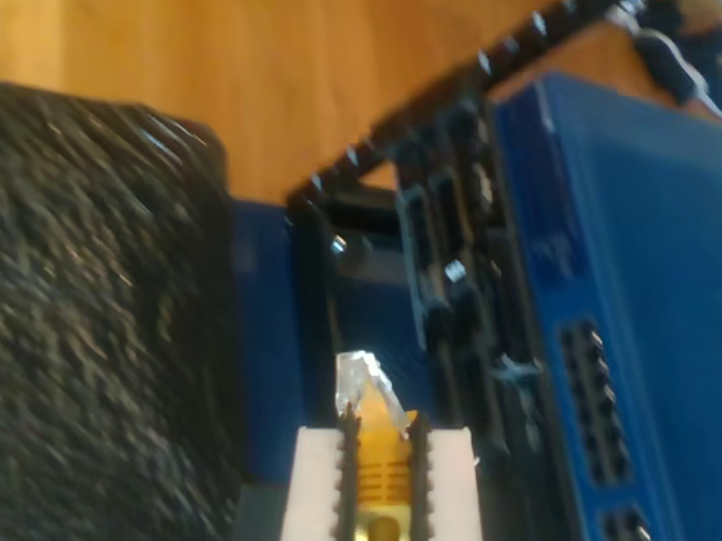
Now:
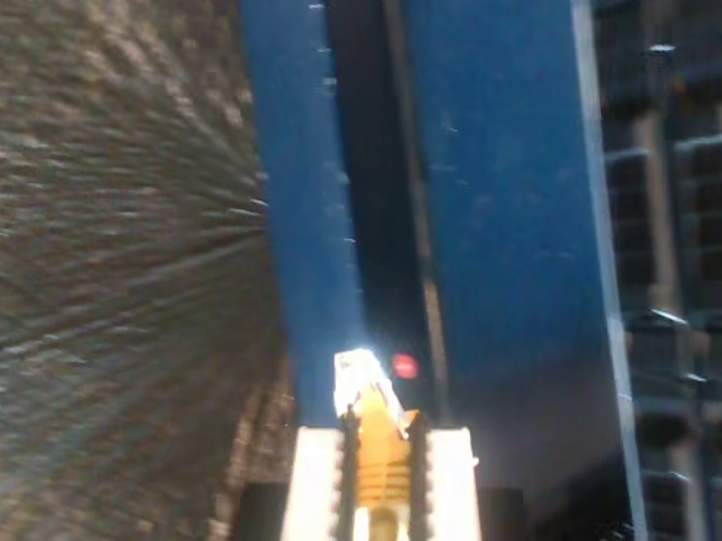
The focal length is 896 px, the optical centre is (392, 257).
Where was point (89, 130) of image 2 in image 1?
out of view
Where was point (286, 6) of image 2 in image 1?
[286, 451]
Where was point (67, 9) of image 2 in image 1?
[150, 477]
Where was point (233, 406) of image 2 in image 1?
out of view
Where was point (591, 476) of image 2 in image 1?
out of view
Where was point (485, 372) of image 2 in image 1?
out of view
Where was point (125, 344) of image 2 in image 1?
out of view
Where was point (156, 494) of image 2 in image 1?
out of view
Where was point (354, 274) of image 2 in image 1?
out of view
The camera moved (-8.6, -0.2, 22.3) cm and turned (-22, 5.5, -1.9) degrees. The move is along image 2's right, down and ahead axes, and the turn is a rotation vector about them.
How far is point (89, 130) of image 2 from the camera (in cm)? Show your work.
In image 1: out of view, so can't triangulate
Depth by eye ~ 27.9 cm
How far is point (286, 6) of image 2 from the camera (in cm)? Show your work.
In image 1: (286, 451)
Lens distortion: small
Corrected for the turn = (286, 451) rotated by (22, -5.5, 1.9) degrees = (197, 97)
Disparity in y = 97 - 6 = 91 px
Pixels from centre = 97 - 257 = -160 px
Depth = (focal length * move down - pixels from centre * move ahead) / disparity = (896 * (-0.2) - (-160) * 22.3) / 91 = (-179.2 - (-3568)) / 91 = 3388.8 / 91 = 37.2 cm
